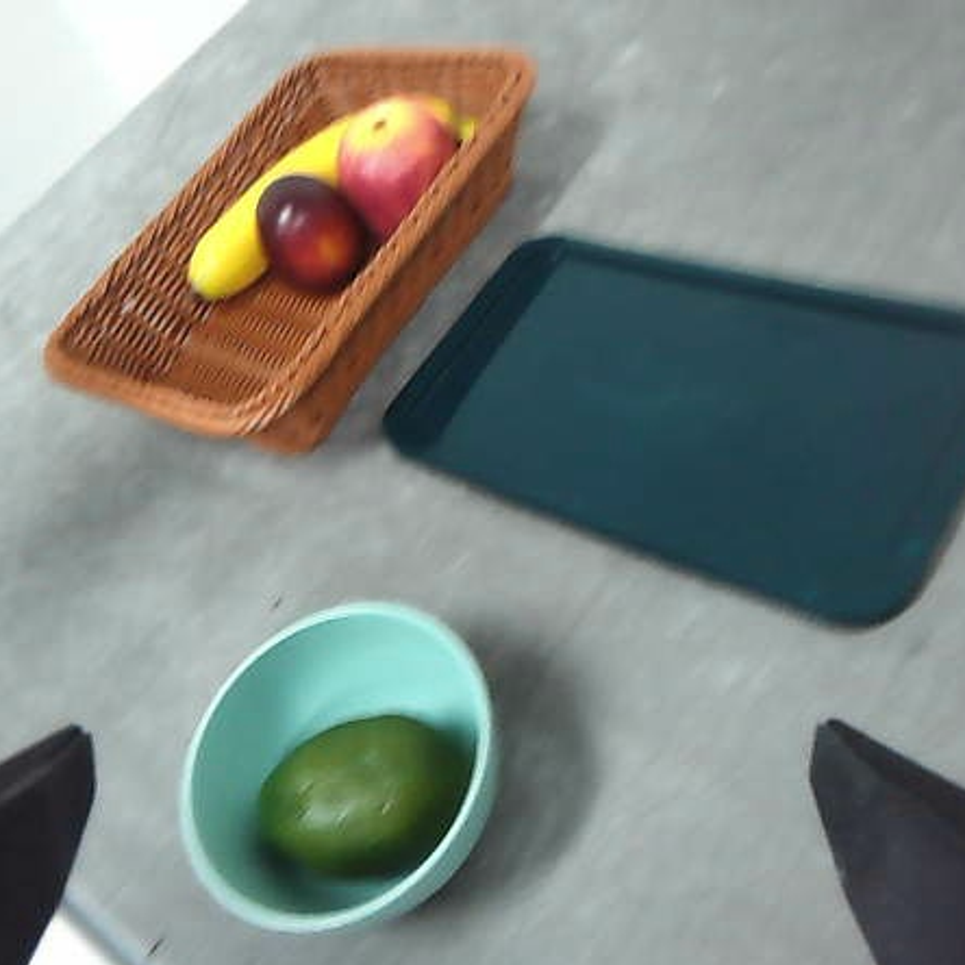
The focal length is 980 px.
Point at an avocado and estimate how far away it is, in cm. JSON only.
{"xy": [364, 794], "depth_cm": 34.9}
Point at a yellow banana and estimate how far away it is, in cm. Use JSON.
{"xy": [231, 255], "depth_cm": 58.4}
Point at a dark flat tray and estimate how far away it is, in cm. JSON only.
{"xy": [718, 416], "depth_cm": 44.3}
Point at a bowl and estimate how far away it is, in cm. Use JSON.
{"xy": [309, 677], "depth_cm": 40.1}
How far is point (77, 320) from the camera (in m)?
0.57
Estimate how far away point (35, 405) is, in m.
0.64
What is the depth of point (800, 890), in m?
0.33
